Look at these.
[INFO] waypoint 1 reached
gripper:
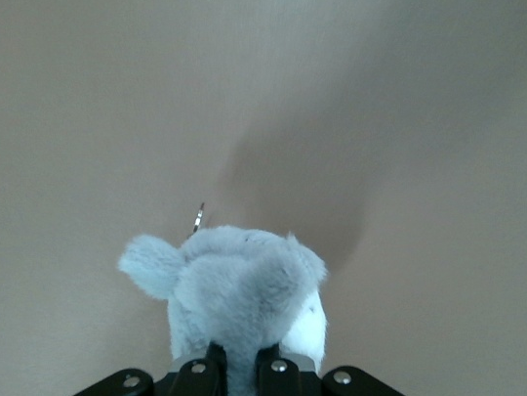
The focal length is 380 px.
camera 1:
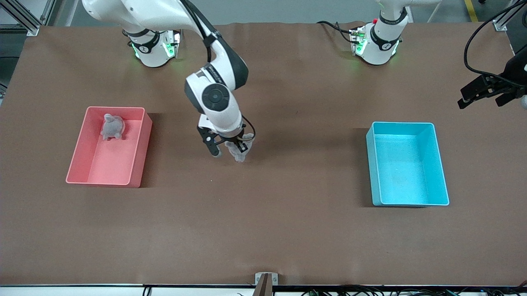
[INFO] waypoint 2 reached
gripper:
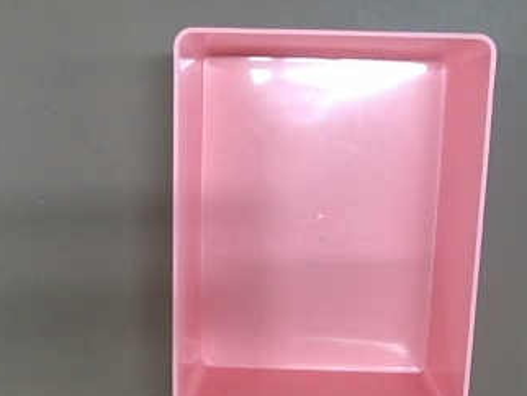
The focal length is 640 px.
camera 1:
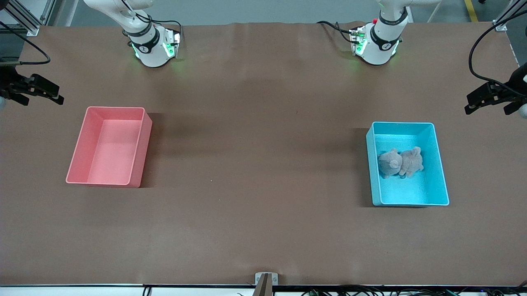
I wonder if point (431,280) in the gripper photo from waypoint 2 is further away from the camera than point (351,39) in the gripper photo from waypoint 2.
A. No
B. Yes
B. Yes
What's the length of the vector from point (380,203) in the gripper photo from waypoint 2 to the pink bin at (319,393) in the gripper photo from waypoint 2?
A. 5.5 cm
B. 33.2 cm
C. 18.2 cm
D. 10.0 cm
C. 18.2 cm
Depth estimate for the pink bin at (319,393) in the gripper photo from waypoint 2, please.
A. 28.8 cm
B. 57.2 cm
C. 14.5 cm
B. 57.2 cm
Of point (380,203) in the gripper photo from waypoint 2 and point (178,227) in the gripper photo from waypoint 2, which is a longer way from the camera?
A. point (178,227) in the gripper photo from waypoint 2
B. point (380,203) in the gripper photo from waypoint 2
B. point (380,203) in the gripper photo from waypoint 2
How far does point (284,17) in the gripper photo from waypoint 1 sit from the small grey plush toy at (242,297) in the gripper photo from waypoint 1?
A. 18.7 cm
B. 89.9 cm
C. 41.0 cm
A. 18.7 cm
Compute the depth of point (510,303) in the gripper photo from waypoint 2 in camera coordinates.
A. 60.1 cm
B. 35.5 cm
A. 60.1 cm
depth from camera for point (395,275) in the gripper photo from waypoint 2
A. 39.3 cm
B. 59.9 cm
B. 59.9 cm
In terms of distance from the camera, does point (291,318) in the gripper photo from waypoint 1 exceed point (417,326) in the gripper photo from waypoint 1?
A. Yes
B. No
B. No
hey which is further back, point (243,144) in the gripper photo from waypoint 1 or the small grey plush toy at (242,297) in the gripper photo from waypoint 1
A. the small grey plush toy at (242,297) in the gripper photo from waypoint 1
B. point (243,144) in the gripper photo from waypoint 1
B. point (243,144) in the gripper photo from waypoint 1
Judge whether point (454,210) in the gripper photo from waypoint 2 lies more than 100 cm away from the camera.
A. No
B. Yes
A. No
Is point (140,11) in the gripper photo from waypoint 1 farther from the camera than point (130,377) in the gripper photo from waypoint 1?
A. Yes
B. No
A. Yes
